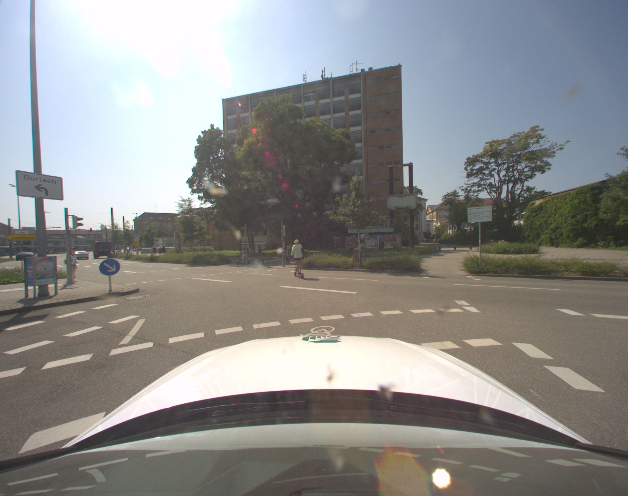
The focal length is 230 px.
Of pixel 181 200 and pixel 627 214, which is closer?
pixel 627 214

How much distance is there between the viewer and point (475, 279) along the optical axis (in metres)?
10.1

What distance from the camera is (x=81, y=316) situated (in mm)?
5458

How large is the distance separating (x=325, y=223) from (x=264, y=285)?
18599 mm

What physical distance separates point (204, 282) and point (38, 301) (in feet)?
16.0

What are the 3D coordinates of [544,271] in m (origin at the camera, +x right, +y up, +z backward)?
(10.55, -1.14, -10.97)

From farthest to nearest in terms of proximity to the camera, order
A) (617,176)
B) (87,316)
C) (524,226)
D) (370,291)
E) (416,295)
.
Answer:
(524,226) → (617,176) → (370,291) → (416,295) → (87,316)

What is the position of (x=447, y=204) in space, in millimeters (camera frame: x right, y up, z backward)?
(25676, 8364, -46760)

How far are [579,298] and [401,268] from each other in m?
7.14

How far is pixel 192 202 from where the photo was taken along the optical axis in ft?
81.9

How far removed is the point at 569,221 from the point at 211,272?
109 feet

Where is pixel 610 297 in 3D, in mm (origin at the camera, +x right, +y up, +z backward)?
(8148, -1396, -6549)

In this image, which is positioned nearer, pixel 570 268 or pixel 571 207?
pixel 570 268

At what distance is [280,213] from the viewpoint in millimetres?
26256

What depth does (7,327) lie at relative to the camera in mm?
4915

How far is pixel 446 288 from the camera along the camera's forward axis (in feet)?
27.1

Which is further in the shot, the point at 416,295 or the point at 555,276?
the point at 555,276

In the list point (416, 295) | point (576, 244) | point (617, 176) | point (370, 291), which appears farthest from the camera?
point (576, 244)

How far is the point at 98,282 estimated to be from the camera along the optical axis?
11.6 metres

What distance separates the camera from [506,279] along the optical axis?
33.1 feet

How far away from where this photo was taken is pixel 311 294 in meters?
7.47

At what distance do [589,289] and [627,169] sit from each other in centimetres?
735

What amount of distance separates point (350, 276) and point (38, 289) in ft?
43.6
